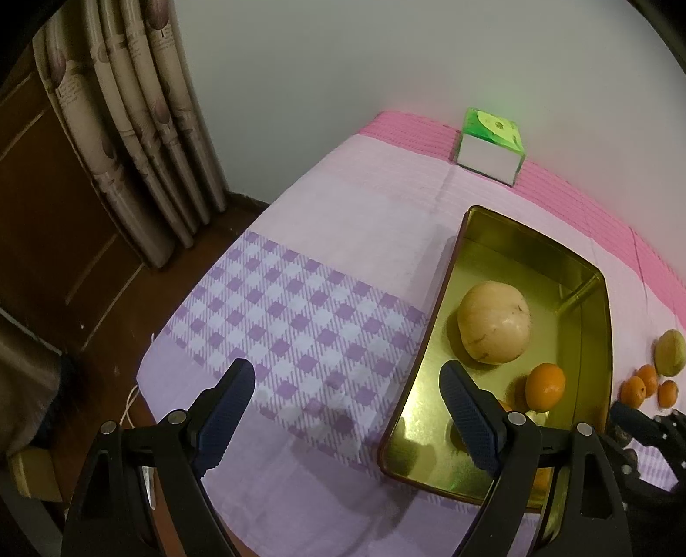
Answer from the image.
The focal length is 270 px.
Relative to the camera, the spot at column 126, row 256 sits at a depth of 87 cm.
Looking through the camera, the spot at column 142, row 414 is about 63 cm away.
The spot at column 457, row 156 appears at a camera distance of 34 cm.
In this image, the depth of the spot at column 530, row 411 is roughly 16 cm.
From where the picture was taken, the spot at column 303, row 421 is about 17 cm away.
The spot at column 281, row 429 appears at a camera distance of 17 cm.
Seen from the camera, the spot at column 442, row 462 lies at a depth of 15 cm.
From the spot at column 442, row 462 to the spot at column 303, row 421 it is 11 cm.
